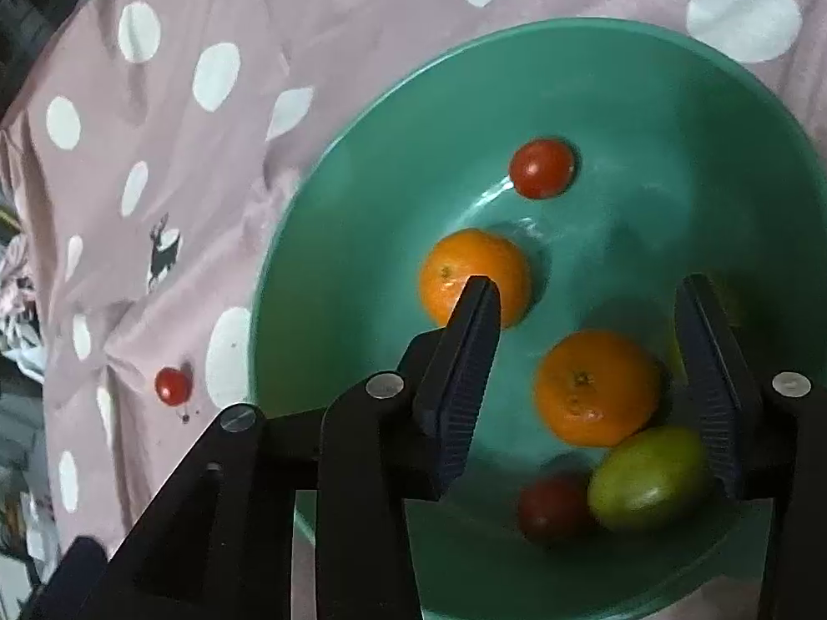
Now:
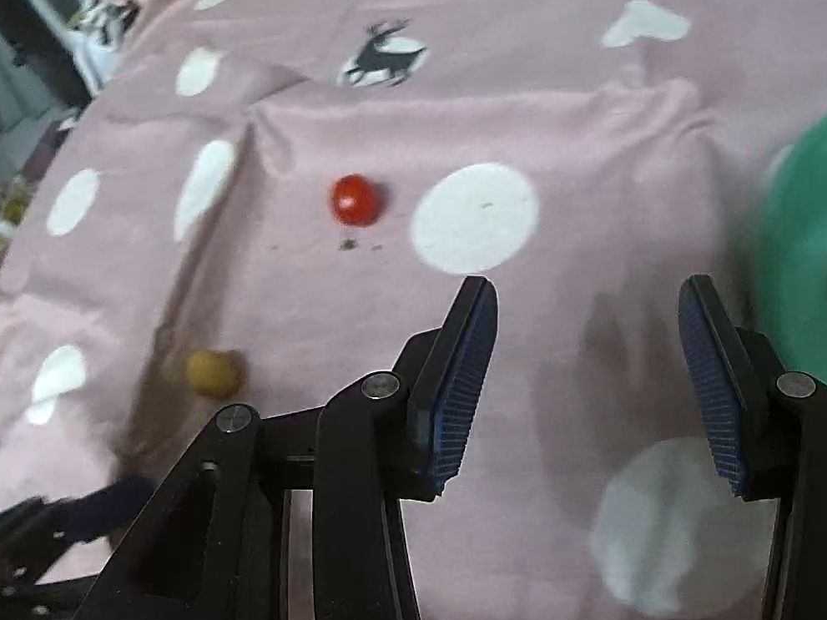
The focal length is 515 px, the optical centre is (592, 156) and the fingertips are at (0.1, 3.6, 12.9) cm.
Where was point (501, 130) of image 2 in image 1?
[217, 283]
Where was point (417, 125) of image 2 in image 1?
[178, 309]
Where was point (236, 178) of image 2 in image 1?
[118, 409]
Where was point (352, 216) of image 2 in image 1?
[174, 399]
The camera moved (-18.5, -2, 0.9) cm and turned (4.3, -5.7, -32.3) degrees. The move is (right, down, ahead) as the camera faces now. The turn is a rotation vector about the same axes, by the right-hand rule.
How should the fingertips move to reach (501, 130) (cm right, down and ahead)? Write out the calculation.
In image 1: (217, 283)
Lens distortion: too large to triangulate
Depth ~ 28.1 cm
Right of the camera = (x - centre x) * depth / focal length = (501 - 592) * 28.1 / 515 = -5.0 cm
Down from the camera = (y - centre y) * depth / focal length = (130 - 156) * 28.1 / 515 = -1.4 cm
Offset = (right, down, depth) - fingertips = (-5.0, -1.4, 28.1) - (0.1, 3.6, 12.9) = (-5.1, -5.0, 15.2) cm
Would closing now pinch that exact spot? no
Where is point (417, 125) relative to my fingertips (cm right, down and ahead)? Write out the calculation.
In image 1: (178, 309)
Lens distortion: too large to triangulate
Depth ~ 27.9 cm
Right of the camera ~ -9.9 cm
Down from the camera ~ -1.7 cm
Offset = (right, down, depth) - fingertips = (-9.9, -1.7, 27.9) - (0.1, 3.6, 12.9) = (-10.0, -5.3, 15.0) cm
Would closing now pinch that exact spot? no
